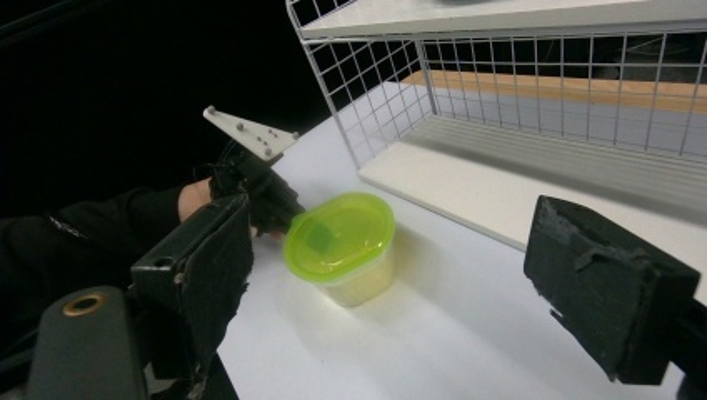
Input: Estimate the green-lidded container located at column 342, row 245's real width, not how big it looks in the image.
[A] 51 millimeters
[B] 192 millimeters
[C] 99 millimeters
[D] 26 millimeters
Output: [C] 99 millimeters
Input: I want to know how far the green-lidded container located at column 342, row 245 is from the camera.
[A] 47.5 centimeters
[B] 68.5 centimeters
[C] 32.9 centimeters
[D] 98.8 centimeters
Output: [C] 32.9 centimeters
